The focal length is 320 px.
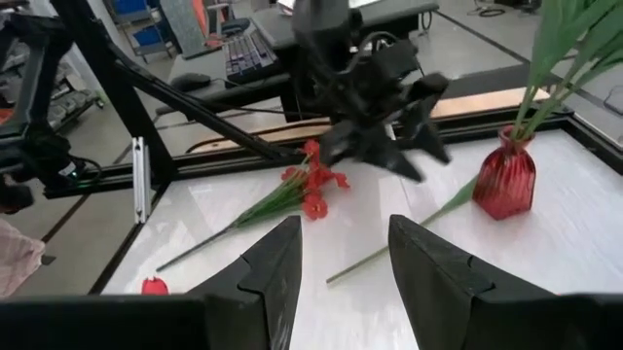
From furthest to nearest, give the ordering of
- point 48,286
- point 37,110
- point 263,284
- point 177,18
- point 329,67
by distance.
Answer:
point 177,18 > point 48,286 > point 37,110 > point 329,67 > point 263,284

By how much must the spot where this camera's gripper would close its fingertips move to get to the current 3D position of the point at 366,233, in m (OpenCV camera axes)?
(0.058, 0.058, 0.314)

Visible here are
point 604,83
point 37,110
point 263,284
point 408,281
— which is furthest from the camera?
point 604,83

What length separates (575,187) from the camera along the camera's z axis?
0.418 metres

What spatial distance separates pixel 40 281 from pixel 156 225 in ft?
5.552

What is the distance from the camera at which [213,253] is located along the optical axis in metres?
0.448

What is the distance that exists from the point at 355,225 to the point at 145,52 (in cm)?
519.4

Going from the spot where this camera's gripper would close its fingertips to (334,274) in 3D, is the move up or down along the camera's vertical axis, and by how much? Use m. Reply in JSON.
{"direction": "down", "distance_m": 0.101}

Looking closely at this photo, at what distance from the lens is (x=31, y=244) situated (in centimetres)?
176.6

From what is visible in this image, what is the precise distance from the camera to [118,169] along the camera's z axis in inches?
25.83

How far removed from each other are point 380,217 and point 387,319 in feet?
0.492

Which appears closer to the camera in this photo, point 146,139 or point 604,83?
point 146,139

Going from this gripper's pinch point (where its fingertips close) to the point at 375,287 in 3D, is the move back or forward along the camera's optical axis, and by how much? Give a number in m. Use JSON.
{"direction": "forward", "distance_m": 0.248}

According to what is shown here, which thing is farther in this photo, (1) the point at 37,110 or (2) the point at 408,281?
(1) the point at 37,110

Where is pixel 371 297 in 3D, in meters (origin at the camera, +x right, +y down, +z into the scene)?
(0.062, 0.134, 0.348)

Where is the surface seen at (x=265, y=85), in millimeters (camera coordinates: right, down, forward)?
(-127, -232, 790)

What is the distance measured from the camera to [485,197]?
16.16 inches

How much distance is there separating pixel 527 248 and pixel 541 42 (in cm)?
22.6

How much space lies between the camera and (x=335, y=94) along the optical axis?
374 mm

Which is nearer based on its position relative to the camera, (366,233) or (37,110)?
(366,233)

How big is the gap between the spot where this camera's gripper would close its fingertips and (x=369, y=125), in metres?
0.242

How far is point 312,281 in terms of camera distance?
1.246ft

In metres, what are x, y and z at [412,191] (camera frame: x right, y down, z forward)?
(0.146, 0.021, 0.474)

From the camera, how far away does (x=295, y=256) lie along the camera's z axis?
8.4 cm

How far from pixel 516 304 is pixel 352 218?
1.330 ft

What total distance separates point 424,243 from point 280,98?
0.796 m

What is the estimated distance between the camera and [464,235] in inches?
15.36
